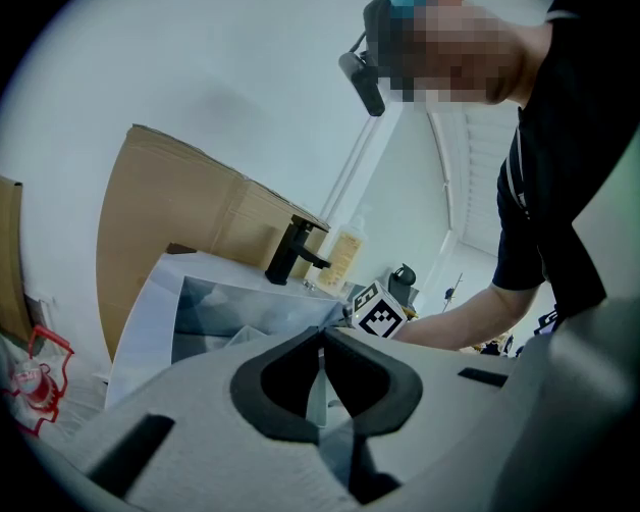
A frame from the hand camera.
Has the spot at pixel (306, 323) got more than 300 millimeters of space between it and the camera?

yes

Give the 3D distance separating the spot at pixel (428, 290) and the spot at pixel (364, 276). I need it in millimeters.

about 3144 millimeters

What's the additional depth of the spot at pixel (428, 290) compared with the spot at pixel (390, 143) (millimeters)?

about 2390 millimeters

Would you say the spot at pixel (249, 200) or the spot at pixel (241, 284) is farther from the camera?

the spot at pixel (249, 200)

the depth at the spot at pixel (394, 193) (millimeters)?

about 1143 millimeters

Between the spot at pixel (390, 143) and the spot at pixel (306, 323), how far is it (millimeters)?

about 1266 millimeters

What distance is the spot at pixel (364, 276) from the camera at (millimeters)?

about 1282 millimeters

